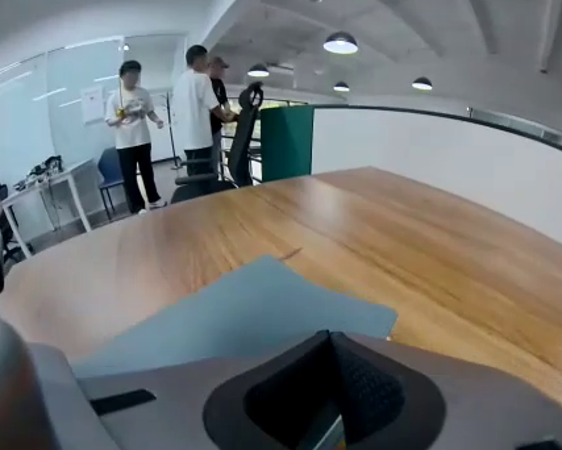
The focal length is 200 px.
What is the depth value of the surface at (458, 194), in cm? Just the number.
44.1
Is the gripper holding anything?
Nothing clearly visible
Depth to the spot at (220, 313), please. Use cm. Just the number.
15.9
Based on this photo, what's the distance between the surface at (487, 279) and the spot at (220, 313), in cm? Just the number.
31.3
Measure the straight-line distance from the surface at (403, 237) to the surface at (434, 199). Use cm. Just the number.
26.3
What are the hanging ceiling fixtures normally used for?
Lighting the room
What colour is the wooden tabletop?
Light brown
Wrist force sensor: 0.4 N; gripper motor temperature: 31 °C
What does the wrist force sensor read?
0.4 N
